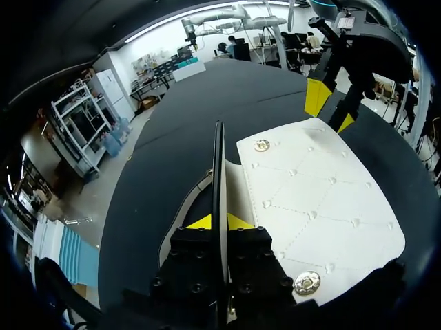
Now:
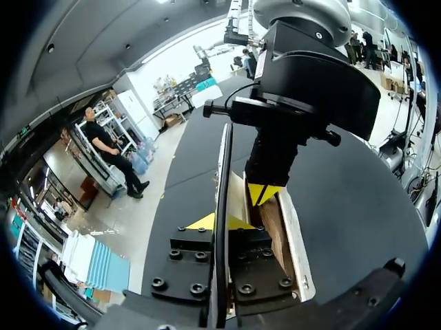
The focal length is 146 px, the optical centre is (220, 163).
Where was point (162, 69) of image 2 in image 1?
[144, 49]
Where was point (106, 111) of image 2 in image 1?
[83, 90]
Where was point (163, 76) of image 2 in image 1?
[144, 57]
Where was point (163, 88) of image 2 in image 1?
[143, 69]
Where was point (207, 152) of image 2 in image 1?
[188, 109]
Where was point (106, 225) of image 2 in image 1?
[79, 212]
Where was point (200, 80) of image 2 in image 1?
[182, 60]
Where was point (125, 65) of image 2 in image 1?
[107, 44]
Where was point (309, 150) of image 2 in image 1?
hidden
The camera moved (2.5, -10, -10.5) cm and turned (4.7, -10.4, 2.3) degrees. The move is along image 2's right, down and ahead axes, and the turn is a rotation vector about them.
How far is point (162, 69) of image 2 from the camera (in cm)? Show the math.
Match in image 1: (144, 49)
Lens distortion: too large to triangulate
Estimated depth ~ 455.7 cm
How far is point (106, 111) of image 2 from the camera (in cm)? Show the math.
Match in image 1: (83, 90)
Lens distortion: too large to triangulate
Estimated depth ~ 308.8 cm
